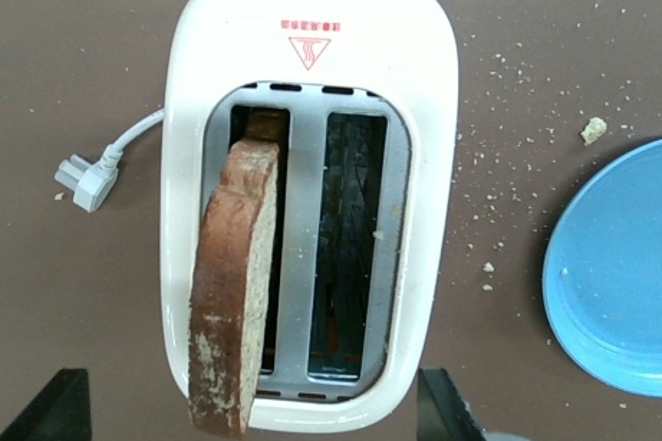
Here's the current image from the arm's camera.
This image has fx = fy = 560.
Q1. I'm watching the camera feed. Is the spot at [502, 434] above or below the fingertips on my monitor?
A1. below

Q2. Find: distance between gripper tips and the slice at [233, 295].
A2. 2.9 cm

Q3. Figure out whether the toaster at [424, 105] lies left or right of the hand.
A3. right

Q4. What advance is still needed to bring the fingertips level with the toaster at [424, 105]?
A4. 7.5 cm

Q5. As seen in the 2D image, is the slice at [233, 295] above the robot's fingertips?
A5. yes

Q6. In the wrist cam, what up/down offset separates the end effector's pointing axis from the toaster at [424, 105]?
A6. up by 8.3 cm

